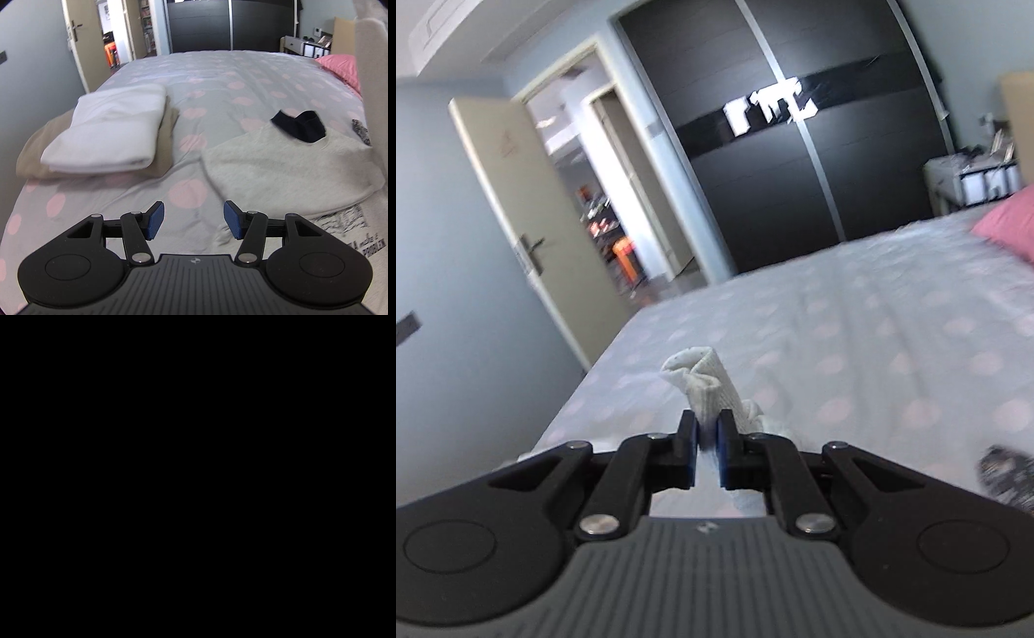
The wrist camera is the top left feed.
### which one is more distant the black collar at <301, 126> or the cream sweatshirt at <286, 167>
black collar

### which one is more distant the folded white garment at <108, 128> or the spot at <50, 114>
spot at <50, 114>

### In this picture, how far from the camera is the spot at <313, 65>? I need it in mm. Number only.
1025

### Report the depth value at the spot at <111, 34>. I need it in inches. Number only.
115.7

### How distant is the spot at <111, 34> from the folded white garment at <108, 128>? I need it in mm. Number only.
4145

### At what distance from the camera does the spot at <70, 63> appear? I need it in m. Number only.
1.323

